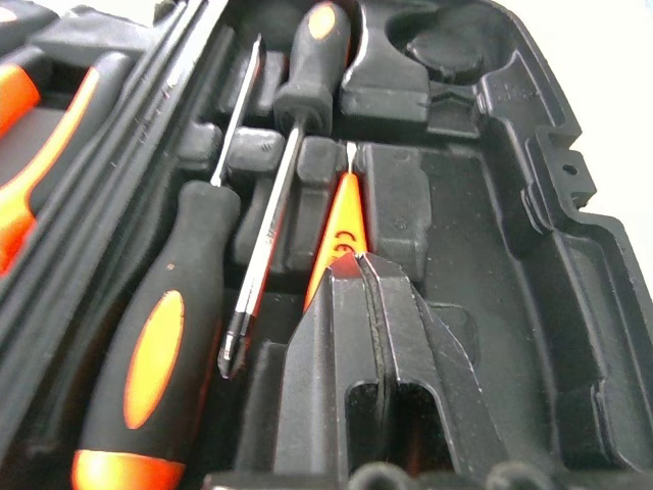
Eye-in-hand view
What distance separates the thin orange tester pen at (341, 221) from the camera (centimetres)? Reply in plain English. Depth: 11.7 cm.
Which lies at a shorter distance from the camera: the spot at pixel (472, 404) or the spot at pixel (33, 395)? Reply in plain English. The spot at pixel (472, 404) sits closer.
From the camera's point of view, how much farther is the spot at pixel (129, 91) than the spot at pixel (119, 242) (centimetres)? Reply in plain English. About 3.2 cm.
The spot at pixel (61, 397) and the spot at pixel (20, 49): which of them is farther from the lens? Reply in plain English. The spot at pixel (20, 49) is deeper.
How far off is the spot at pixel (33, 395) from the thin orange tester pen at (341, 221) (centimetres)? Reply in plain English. About 8.2 cm apart.
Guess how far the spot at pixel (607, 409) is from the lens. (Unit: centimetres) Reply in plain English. Estimated at 9.0 cm.
